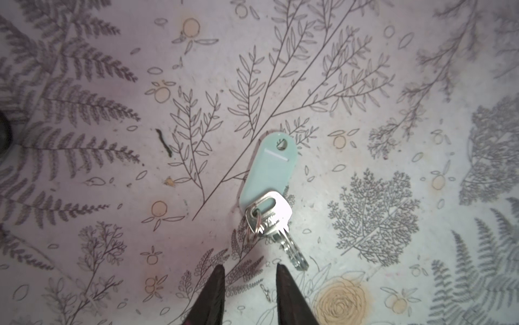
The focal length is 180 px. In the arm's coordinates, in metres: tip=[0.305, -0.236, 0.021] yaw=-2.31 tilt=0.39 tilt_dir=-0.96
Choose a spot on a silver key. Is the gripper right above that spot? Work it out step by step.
Silver key: at (267, 224)
Spot straight below the gripper: (247, 260)
Offset right in the image ~ 0.012 m
Offset up in the image ~ 0.021 m
Image right, in the arm's axes = (cos(yaw), sin(yaw)) = (cos(-2.31), sin(-2.31)) = (-0.674, -0.739)
Image up, in the arm's axes = (-sin(yaw), cos(yaw)) = (0.739, -0.674)
Move = offset right * image right + offset up * image up = 0.012 * (-0.674, -0.739) + 0.021 * (0.739, -0.674) = (0.007, -0.023) m
Target = tip + move = (0.305, -0.236) + (0.007, -0.023) = (0.312, -0.259) m
Length of the move = sqrt(0.007**2 + (-0.023)**2) = 0.024 m
Lined up (within 0.02 m)? 0.024 >= 0.02, so no
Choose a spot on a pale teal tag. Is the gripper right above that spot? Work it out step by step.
Pale teal tag: at (272, 166)
Spot straight below the gripper: (247, 260)
Offset right in the image ~ 0.014 m
Offset up in the image ~ 0.052 m
Image right, in the arm's axes = (cos(yaw), sin(yaw)) = (cos(-2.31), sin(-2.31)) = (-0.674, -0.739)
Image up, in the arm's axes = (-sin(yaw), cos(yaw)) = (0.739, -0.674)
Move = offset right * image right + offset up * image up = 0.014 * (-0.674, -0.739) + 0.052 * (0.739, -0.674) = (0.029, -0.045) m
Target = tip + move = (0.305, -0.236) + (0.029, -0.045) = (0.334, -0.281) m
Length of the move = sqrt(0.029**2 + (-0.045)**2) = 0.054 m
Lined up (within 0.02 m)? 0.054 >= 0.02, so no
